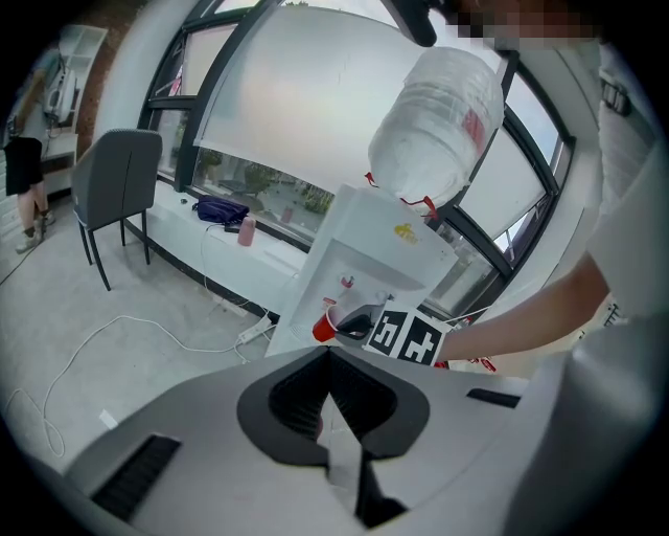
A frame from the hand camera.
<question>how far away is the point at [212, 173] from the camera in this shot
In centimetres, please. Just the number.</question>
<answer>88.4</answer>
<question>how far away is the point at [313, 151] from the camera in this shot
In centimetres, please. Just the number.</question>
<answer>76.8</answer>
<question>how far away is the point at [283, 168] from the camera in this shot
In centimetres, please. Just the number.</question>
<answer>82.3</answer>
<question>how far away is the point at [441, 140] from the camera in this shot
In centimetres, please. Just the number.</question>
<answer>21.8</answer>
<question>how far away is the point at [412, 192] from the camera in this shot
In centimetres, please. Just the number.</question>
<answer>29.8</answer>
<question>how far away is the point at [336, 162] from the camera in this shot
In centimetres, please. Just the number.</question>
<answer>78.9</answer>
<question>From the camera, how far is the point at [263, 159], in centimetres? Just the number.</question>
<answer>80.4</answer>
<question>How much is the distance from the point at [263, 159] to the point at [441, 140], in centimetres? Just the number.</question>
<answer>95.6</answer>
